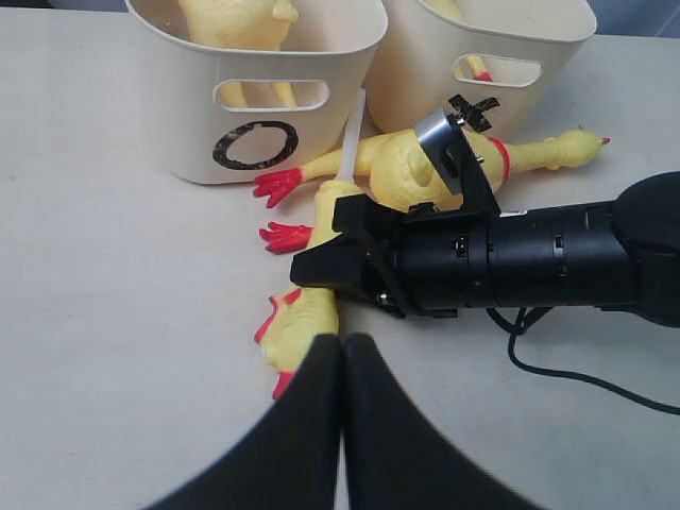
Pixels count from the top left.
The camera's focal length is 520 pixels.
> Depth to the loose chicken at 404,165, please. I need it in centimetres.
In this image, the depth of the loose chicken at 404,165 is roughly 39.6 cm.
> Which of these is closer to the viewer: the spot at pixel 361,224 or the gripped chicken at 303,328?
Checking the spot at pixel 361,224 against the gripped chicken at 303,328, the one with less depth is the spot at pixel 361,224.
> distance from camera to the spot at pixel 417,322 (centimetres)?
Measured from the camera, the spot at pixel 417,322 is 40.6 cm away.
> Is the spot at pixel 104,34 farther from the camera than the spot at pixel 641,65? Write 1 for yes and 0 for no.
0
> Would you say the spot at pixel 622,304 sits under 70 cm away from the camera? Write 1 for yes and 0 for no.
1
> Quick check: how far is the gripped chicken at 303,328 from the loose chicken at 404,165 (centimetres)?
Measured in 3D, the distance from the gripped chicken at 303,328 to the loose chicken at 404,165 is 14.6 cm.
